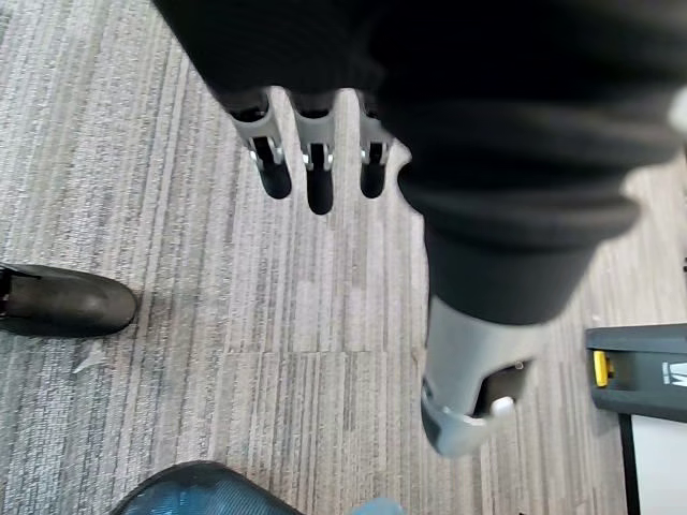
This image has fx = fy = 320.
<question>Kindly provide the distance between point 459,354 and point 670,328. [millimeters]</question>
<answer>1404 millimeters</answer>
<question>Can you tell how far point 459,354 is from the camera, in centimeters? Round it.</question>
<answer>6 centimeters</answer>
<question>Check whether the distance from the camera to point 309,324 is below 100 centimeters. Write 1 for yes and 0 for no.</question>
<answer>1</answer>
